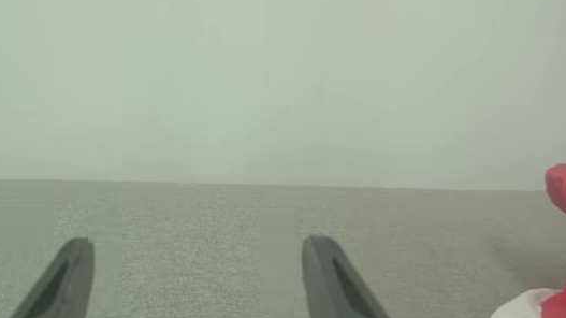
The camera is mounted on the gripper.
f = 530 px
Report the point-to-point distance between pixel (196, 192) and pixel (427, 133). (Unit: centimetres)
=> 35.3 cm.
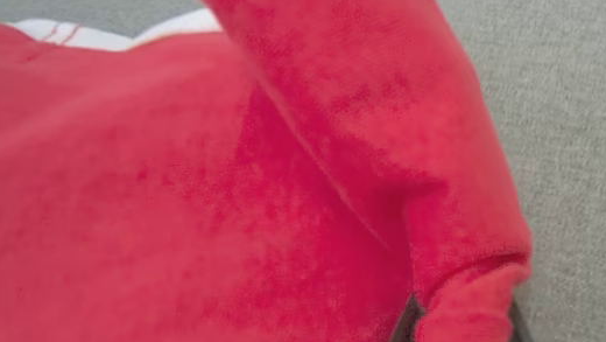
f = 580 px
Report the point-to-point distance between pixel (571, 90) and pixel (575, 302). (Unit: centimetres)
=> 7.4 cm.
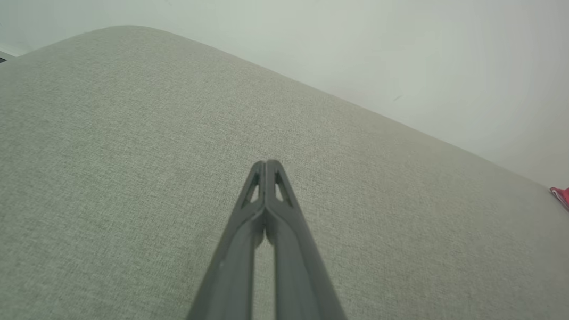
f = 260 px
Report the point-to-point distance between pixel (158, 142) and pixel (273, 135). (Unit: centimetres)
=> 11.8 cm.
